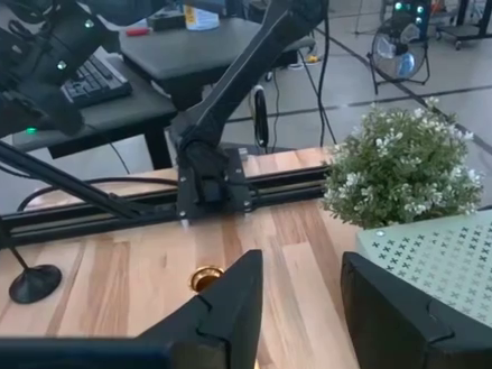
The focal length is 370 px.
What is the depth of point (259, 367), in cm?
40.8
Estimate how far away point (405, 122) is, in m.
0.40
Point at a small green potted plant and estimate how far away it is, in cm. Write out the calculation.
Position in the image: (400, 180)
Edges: (329, 173), (466, 153)
Apparent size = √((466 - 329)² + (173 - 153)²) = 138 px
Real size ≈ 15.2 cm
Depth = focal length × real size / apparent size = 370 × 15.2 / 138 = 40.8 cm
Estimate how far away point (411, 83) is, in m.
3.29
